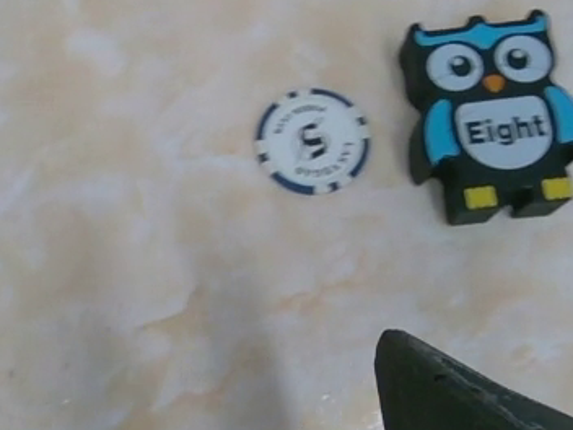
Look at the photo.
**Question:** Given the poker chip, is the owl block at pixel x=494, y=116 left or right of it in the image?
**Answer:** right

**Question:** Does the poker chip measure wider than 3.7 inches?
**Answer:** no

